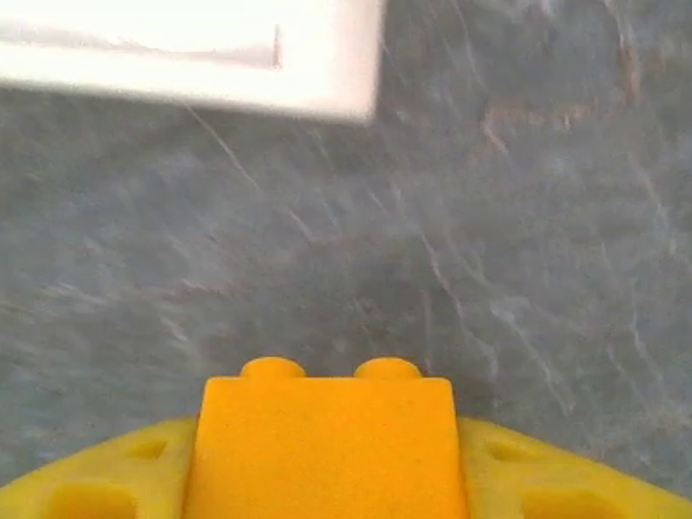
Q1. Tell me if the yellow brick at column 328, row 483 is farther away than pixel column 587, row 292. (yes/no)
A1. No.

Q2. Tell me which of pixel column 535, row 300 and pixel column 218, row 485 sits nearer to the lens. Use a full sentence.
A2. Of the two, pixel column 535, row 300 and pixel column 218, row 485, the one nearest the camera is pixel column 218, row 485.

Q3. distance camera pixel column 677, row 271
Use a full sentence.
A3. Pixel column 677, row 271 lies at roughly 5.2 in from the camera.

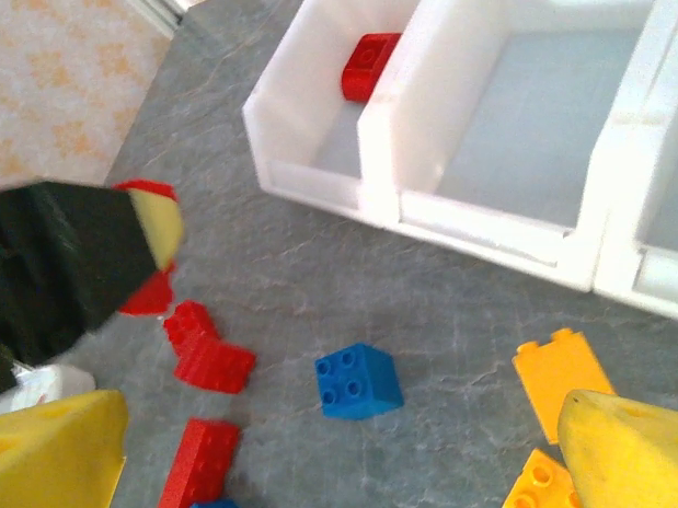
Q4. Tell me if pixel column 64, row 61 is farther away than the blue brick at column 358, row 380. (yes/no)
A4. Yes.

Q5. Tell me which of pixel column 190, row 454 and pixel column 188, row 292 sits nearer to the lens. Use a full sentence.
A5. Of the two, pixel column 190, row 454 and pixel column 188, row 292, the one nearest the camera is pixel column 190, row 454.

Q6. distance camera pixel column 330, row 11
Use a full sentence.
A6. Pixel column 330, row 11 lies at roughly 12.8 in from the camera.

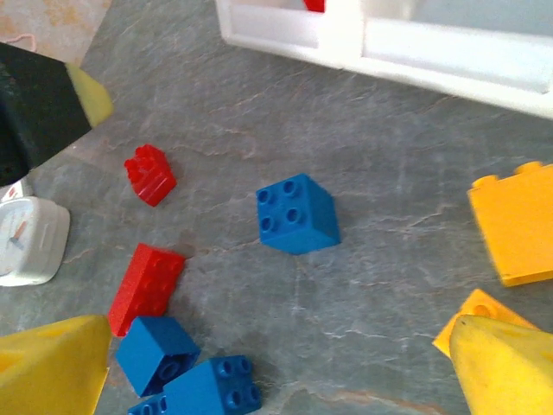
Q7. Tell me if pixel column 522, row 202 is farther away than the blue brick at column 296, row 213. (yes/no)
A7. No.

Q8. Tell me which of pixel column 280, row 347 and pixel column 176, row 172 sits nearer to the lens. Use a full sentence.
A8. Of the two, pixel column 280, row 347 and pixel column 176, row 172, the one nearest the camera is pixel column 280, row 347.

Q9. distance camera pixel column 104, row 144
Use a full sentence.
A9. Pixel column 104, row 144 lies at roughly 15.2 in from the camera.

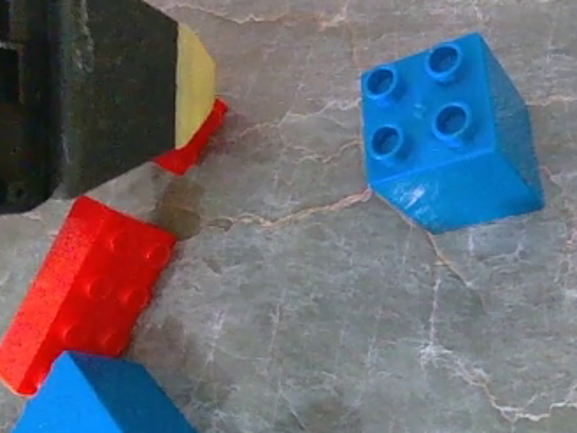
Q10. Tell me if pixel column 390, row 267 is farther away than the long red brick at column 88, row 293. (yes/no)
A10. No.

Q11. Tell me which of pixel column 284, row 42 and the single blue brick at column 449, row 134 sits nearer to the lens. Use a full sentence.
A11. Of the two, pixel column 284, row 42 and the single blue brick at column 449, row 134, the one nearest the camera is the single blue brick at column 449, row 134.

Q12. distance camera pixel column 148, row 72
Use a full sentence.
A12. Pixel column 148, row 72 lies at roughly 7.4 in from the camera.

